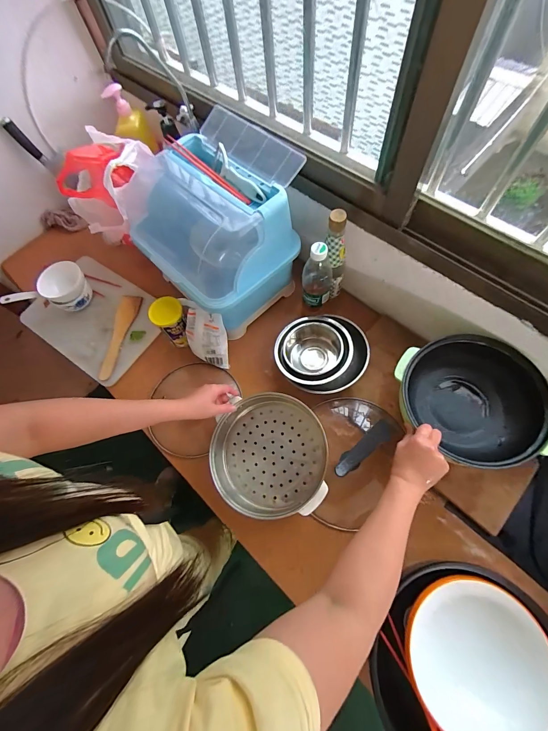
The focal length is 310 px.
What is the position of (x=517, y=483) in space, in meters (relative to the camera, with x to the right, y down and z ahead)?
(0.474, 0.229, 0.593)

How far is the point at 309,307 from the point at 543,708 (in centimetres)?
74.8

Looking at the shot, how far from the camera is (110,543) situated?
0.900 ft

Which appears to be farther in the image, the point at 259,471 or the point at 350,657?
the point at 259,471

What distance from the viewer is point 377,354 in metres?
0.71

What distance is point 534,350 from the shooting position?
0.52 metres

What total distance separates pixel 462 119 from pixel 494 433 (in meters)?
0.52

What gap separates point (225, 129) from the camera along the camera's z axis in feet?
2.15

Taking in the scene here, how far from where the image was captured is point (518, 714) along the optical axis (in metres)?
0.42

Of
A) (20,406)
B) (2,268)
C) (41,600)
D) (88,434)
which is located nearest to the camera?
(41,600)

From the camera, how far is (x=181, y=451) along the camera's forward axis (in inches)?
27.25

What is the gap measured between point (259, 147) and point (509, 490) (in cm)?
84.3

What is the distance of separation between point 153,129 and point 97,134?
0.15m

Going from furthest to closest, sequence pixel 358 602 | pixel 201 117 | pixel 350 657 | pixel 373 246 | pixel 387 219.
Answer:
pixel 201 117
pixel 373 246
pixel 387 219
pixel 358 602
pixel 350 657

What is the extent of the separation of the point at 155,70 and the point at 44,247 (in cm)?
59.5

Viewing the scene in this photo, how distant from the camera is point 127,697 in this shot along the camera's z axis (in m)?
0.19

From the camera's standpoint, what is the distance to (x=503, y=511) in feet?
1.90

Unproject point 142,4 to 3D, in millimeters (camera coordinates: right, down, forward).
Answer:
(-333, -915, 773)

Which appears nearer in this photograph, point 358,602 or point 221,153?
point 358,602

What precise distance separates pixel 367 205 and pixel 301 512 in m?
0.58

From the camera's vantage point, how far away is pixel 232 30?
66.4 cm

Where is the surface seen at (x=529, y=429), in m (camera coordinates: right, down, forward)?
(0.447, 0.113, 0.534)

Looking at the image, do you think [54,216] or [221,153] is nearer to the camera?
[221,153]
